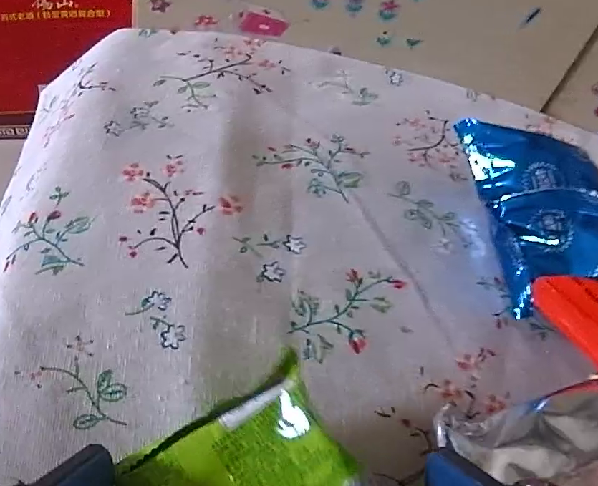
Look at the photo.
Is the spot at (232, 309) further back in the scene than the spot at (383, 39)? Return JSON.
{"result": false}

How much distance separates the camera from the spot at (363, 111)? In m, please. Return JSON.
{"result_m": 0.288}

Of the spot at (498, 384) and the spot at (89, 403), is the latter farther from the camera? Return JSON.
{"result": false}

